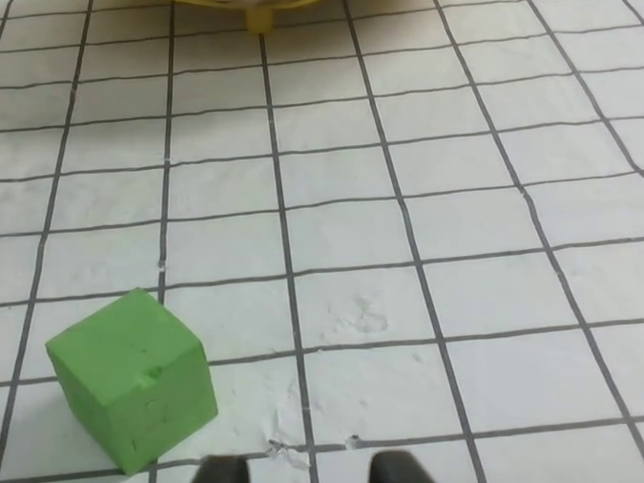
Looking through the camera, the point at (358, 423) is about 27.3 cm away.
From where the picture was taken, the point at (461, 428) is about 27.0 cm away.
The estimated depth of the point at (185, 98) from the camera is 43.2 cm.
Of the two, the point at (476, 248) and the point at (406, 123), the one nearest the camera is the point at (476, 248).
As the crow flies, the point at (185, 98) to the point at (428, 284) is 17.7 cm.
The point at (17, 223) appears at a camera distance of 36.0 cm.
